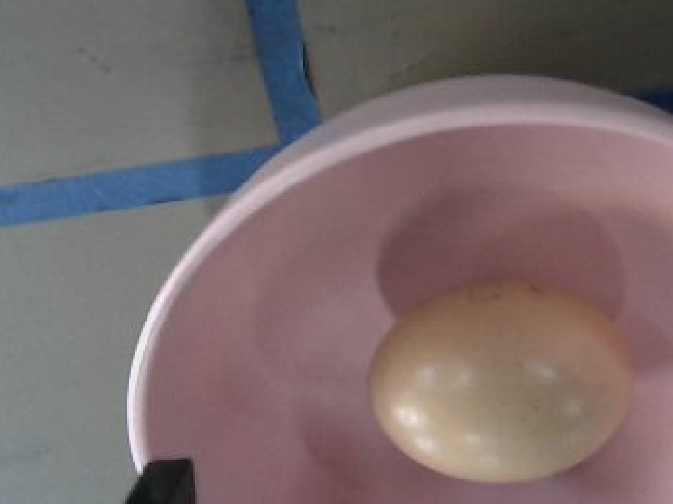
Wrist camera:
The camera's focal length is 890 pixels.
the egg measured width: 5.7 cm.
